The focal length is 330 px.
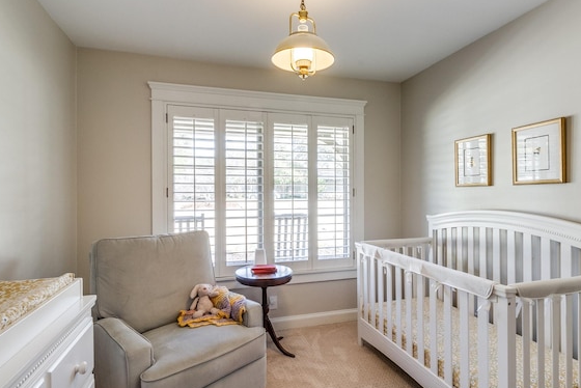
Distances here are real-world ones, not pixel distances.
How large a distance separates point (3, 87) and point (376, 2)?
2073 mm

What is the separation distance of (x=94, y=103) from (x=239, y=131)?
114cm

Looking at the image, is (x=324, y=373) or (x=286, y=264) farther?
(x=286, y=264)

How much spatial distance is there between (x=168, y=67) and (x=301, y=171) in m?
1.44

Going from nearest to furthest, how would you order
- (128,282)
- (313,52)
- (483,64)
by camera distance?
(313,52) < (128,282) < (483,64)

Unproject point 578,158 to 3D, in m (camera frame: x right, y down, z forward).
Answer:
(1.61, -0.20, 1.85)

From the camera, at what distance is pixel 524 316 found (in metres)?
1.41

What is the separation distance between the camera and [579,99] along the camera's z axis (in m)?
1.85

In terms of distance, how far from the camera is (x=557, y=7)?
1959 millimetres

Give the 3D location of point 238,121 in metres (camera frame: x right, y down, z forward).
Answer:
(-0.46, -0.63, 2.93)

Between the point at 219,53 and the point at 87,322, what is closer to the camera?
the point at 87,322

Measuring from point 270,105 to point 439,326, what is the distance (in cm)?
221

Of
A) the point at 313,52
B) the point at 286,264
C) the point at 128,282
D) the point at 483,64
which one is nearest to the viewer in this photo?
the point at 313,52

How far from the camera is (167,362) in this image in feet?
5.24

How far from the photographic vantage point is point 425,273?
1883 mm

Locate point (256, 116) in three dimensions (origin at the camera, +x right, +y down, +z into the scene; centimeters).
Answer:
(-30, -69, 298)

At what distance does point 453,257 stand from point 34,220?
9.74 ft

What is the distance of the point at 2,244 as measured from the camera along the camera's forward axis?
64.9 inches

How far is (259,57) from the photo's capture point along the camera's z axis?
110 inches

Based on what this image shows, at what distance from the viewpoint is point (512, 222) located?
2.17 meters

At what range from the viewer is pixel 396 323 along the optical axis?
2.22m

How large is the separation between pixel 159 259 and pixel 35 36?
152 cm
